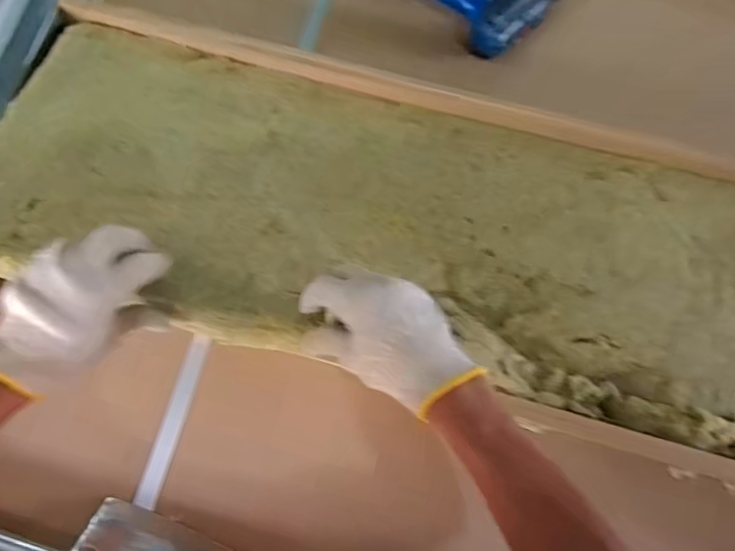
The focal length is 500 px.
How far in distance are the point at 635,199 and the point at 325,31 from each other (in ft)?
1.495

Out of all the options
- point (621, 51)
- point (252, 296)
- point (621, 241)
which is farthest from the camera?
point (621, 51)

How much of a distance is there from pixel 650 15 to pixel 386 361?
0.557 m

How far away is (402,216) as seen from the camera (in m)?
0.563

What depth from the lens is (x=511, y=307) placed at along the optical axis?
1.781ft

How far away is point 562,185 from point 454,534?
394mm

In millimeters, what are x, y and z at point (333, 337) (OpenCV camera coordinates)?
(-31, 54, 415)

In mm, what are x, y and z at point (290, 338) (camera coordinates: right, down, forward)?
(-74, 60, 459)

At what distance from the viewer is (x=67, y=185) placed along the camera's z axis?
19.10 inches

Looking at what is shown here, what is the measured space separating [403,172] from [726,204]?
1.164ft

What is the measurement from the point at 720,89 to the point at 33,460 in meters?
0.875

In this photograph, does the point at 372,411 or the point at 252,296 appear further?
the point at 372,411

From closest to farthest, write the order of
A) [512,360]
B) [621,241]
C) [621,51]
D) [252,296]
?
1. [252,296]
2. [512,360]
3. [621,241]
4. [621,51]

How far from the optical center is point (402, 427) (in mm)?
523

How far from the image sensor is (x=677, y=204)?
1.967ft

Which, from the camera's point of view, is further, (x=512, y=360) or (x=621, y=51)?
(x=621, y=51)

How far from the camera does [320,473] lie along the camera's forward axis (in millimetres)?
525

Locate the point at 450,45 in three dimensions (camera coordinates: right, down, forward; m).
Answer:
(0.108, -0.313, 0.750)

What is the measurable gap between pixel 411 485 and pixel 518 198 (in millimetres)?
333

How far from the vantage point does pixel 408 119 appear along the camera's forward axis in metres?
0.609

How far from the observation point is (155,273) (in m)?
0.406

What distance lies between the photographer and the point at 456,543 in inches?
18.74
